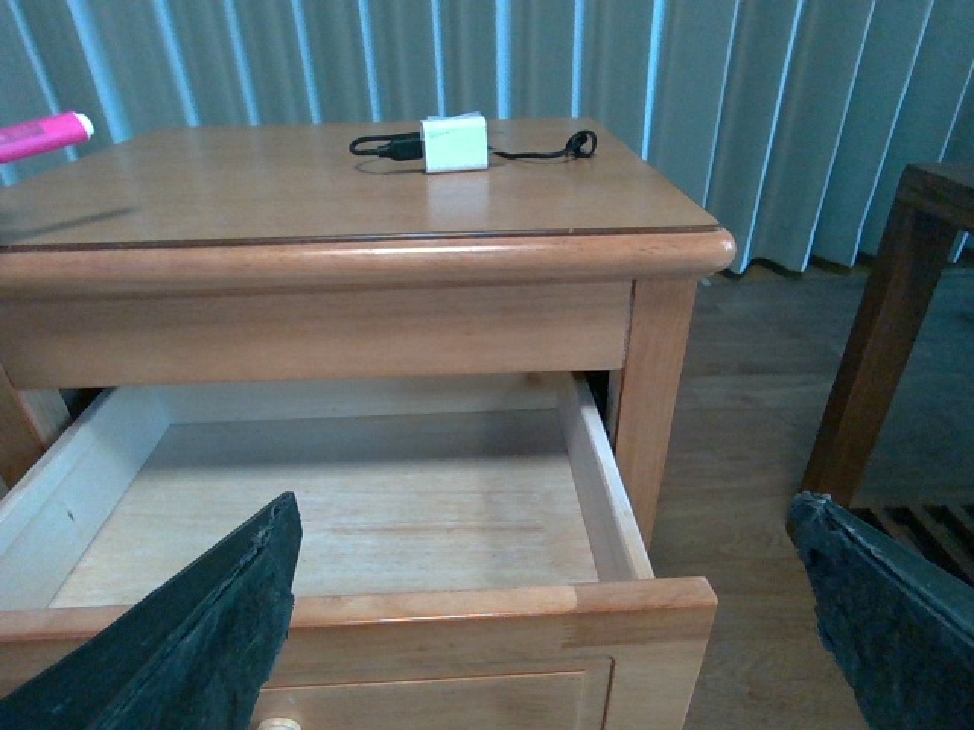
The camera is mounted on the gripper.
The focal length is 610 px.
Quick one: lateral offset from the jaws to the drawer seen at (x=350, y=502)? (in centimetres) Roughly is fine. Answer in JSON. Positive means left.
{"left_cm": 11}
the depth at the drawer seen at (x=350, y=502)? (in centimetres) Roughly is fine. Answer in JSON.
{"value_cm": 43}
